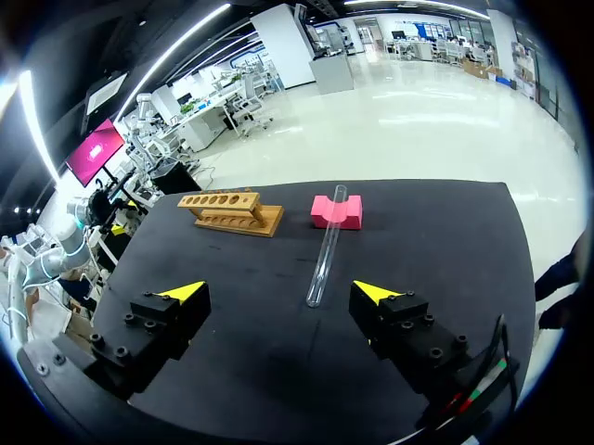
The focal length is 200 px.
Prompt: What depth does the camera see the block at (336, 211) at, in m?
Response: Approx. 0.31 m

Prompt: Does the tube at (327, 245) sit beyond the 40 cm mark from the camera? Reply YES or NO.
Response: NO

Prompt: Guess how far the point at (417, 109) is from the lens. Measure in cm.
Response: Approx. 190 cm

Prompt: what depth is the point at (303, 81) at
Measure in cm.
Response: Approx. 407 cm

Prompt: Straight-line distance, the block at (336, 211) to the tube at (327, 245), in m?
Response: Approx. 0.06 m

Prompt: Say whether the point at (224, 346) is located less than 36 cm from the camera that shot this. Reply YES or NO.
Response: YES

